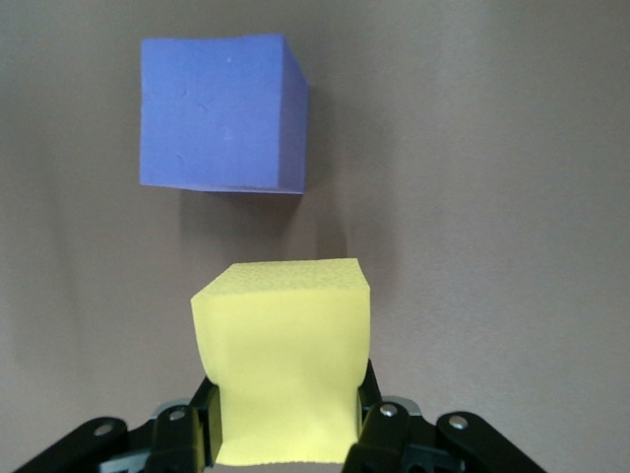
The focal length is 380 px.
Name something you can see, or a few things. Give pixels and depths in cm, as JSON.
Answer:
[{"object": "yellow block", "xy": [285, 360], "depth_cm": 12.5}]

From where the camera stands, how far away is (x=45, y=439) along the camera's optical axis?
246mm

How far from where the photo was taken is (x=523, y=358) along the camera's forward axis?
0.203 m

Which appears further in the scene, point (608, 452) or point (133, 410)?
point (133, 410)

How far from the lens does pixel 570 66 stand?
0.189 metres

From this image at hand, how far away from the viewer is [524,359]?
203 millimetres

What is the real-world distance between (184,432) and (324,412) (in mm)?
45

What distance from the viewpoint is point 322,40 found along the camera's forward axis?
0.666 feet

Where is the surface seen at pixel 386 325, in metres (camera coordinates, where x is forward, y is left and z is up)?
(0.211, -0.038, -0.049)

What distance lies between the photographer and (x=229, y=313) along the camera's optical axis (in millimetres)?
123

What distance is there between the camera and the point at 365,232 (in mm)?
208

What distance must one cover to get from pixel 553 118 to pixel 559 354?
0.123m

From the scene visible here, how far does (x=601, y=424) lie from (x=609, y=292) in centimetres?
7.1

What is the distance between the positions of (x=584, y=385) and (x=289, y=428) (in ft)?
0.551

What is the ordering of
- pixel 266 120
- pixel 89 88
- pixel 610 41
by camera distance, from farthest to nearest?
pixel 89 88
pixel 610 41
pixel 266 120

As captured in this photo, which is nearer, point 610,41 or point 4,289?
point 610,41

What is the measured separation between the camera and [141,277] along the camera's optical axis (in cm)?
22.9

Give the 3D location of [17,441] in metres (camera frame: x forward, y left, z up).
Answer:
(0.249, 0.197, -0.134)
